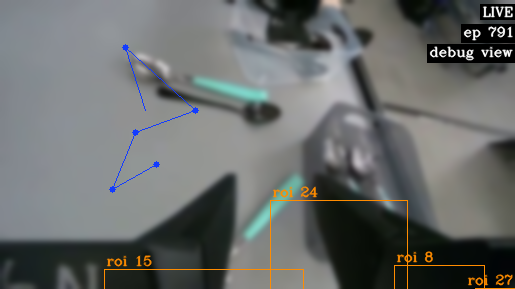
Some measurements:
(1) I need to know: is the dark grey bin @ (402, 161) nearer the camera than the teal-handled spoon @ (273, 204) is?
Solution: No
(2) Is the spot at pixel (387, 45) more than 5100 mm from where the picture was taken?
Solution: No
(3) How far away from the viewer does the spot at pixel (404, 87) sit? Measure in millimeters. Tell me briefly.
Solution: 2278 mm.
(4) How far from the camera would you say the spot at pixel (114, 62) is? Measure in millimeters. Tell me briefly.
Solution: Close to 338 mm.
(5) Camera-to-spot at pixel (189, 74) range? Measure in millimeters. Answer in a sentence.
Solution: The spot at pixel (189, 74) sits about 375 mm away.
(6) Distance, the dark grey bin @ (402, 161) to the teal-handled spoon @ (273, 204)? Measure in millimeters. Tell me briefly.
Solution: 210 mm
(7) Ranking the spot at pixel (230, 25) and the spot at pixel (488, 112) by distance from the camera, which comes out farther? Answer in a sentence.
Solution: I'd go with the spot at pixel (488, 112).
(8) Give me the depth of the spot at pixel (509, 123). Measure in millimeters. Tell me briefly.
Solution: Close to 2694 mm.
